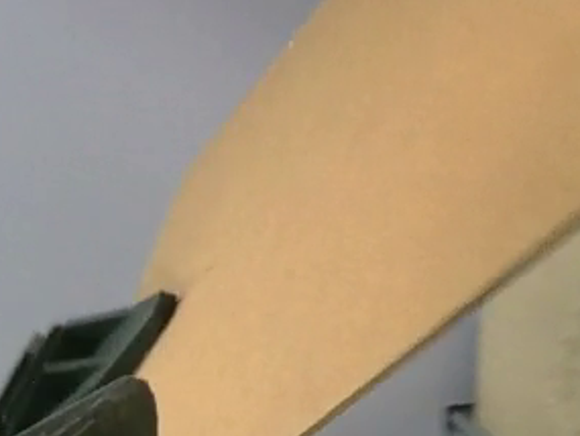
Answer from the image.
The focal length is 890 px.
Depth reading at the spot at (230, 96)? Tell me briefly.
Somewhere near 77.9 centimeters.

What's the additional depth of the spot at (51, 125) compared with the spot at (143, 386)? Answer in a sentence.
The spot at (51, 125) is 60.2 centimeters farther back.

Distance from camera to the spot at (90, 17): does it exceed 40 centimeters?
Yes

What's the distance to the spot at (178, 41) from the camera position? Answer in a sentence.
The camera is 76.3 centimeters from the spot at (178, 41).

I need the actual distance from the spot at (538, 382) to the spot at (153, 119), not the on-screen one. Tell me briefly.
Close to 38.2 centimeters.

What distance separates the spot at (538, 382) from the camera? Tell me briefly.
Looks like 67.2 centimeters.

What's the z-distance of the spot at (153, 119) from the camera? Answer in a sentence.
The depth is 76.7 centimeters.

